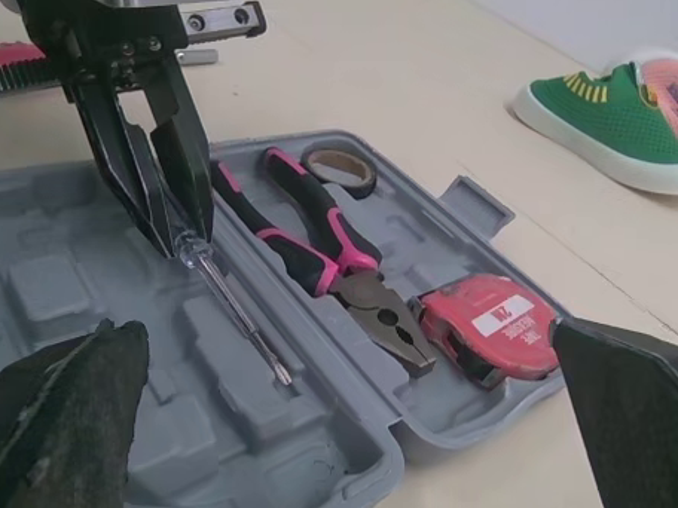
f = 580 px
Which one is closer to the lens, the dark tape roll at (x=339, y=165) or the red tape measure at (x=489, y=329), in this image?
the red tape measure
From the camera, how far is the spot at (x=9, y=239)?
22.5 cm
How far does the camera sit from the spot at (x=348, y=329)?
22.6 cm
Would you say the spot at (x=195, y=502) or the spot at (x=423, y=150) is farther from the camera?
the spot at (x=423, y=150)
Report the depth value at the spot at (x=237, y=470).
17.8 cm
Who's farther from the camera here, the spot at (x=577, y=300) or the spot at (x=192, y=392)?
the spot at (x=577, y=300)
